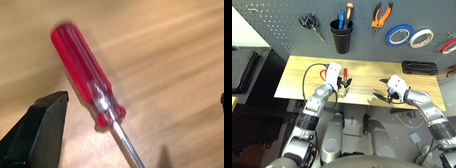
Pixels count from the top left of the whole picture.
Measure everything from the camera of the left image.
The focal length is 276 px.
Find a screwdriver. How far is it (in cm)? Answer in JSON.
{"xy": [82, 69], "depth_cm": 19.8}
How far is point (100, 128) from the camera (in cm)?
20.2
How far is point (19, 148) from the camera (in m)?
0.083
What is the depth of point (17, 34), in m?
0.220
